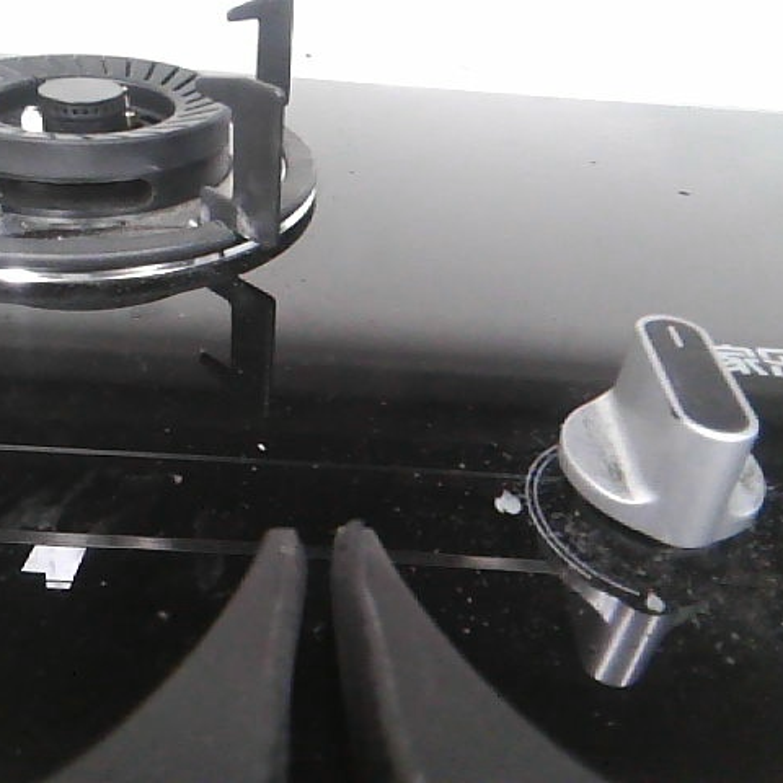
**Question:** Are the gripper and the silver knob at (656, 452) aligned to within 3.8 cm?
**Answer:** Nope.

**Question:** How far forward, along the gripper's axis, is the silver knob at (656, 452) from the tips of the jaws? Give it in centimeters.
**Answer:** 4.9

